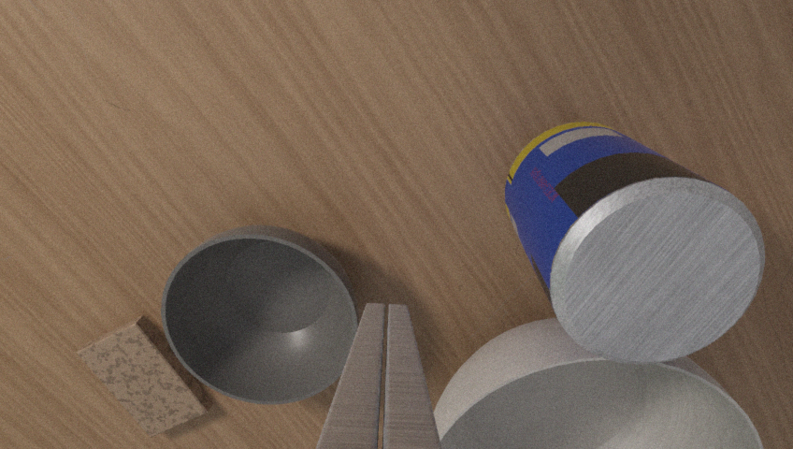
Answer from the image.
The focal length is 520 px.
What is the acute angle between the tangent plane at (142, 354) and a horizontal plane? 0°
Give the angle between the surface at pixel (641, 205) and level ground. 1°
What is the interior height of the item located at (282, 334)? 4 centimetres
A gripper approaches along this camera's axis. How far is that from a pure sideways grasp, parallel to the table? 69°
